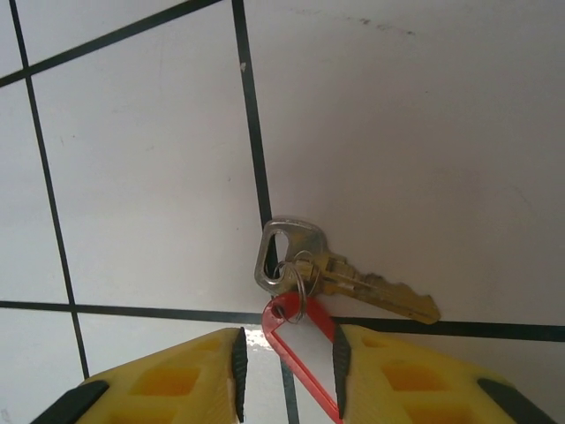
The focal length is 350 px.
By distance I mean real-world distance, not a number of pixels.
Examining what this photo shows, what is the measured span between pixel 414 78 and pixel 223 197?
64 millimetres

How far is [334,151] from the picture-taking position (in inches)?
3.76

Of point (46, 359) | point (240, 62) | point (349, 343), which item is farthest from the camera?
point (46, 359)

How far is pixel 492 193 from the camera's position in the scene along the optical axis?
82 millimetres

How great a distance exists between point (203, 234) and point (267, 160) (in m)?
0.035

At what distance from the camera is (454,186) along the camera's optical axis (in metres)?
0.085

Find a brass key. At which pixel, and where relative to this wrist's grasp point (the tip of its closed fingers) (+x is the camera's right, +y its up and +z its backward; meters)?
(352, 281), offset (0.018, 0.016, -0.005)

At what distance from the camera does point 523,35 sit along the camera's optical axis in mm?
75

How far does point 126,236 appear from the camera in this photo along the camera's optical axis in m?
0.132

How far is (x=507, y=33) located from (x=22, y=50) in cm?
17.0

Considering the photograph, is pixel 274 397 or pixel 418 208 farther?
pixel 274 397

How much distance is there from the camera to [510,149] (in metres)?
0.079

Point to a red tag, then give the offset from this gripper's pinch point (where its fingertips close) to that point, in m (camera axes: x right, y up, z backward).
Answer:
(300, 340), offset (0.004, -0.004, -0.015)

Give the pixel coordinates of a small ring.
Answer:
(298, 276)

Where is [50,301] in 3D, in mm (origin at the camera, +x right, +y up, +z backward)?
(-105, -39, -157)

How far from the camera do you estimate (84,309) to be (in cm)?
14.8

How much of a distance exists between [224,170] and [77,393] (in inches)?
2.75

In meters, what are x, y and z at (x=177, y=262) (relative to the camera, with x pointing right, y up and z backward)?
(-0.037, -0.017, -0.124)

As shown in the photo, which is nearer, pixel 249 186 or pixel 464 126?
pixel 464 126

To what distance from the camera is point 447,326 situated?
0.296 feet
